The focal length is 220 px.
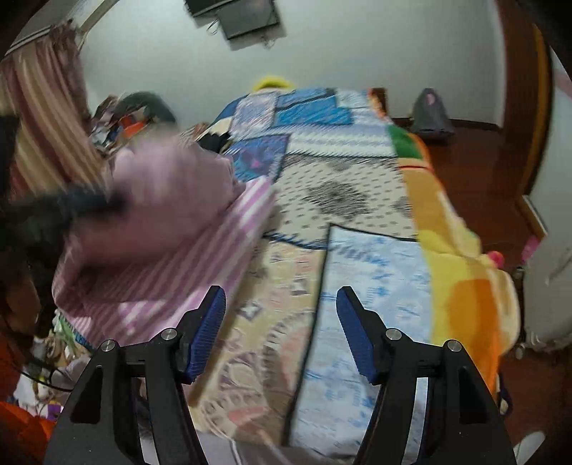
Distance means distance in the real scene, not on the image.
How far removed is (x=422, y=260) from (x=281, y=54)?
1.63 m

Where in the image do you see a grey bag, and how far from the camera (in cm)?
(429, 114), 108.2 cm

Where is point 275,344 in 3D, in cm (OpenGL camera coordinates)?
(-0.3, -8.7, -16.6)

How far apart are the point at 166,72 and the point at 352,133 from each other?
1762mm

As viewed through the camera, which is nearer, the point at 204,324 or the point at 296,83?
the point at 204,324

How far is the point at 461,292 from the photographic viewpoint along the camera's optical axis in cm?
17.3

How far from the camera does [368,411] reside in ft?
0.44

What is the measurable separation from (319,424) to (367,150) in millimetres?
456

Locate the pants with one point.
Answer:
(164, 250)

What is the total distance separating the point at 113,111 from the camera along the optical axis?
1.32 metres

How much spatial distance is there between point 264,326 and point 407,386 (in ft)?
0.46

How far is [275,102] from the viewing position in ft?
2.39

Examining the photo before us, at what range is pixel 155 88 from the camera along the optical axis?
1.36 metres

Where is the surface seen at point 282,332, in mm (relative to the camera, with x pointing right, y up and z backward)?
(3, -78, -174)

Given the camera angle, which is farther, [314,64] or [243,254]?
[314,64]

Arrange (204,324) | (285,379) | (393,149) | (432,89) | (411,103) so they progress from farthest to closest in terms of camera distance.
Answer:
(411,103) → (432,89) → (393,149) → (285,379) → (204,324)

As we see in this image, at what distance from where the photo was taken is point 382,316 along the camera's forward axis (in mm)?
190

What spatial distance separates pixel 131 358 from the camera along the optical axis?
60mm

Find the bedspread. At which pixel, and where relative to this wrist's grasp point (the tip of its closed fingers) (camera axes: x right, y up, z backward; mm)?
(358, 222), offset (106, 58, -158)

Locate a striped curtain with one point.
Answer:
(47, 118)

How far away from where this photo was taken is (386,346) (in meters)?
0.07
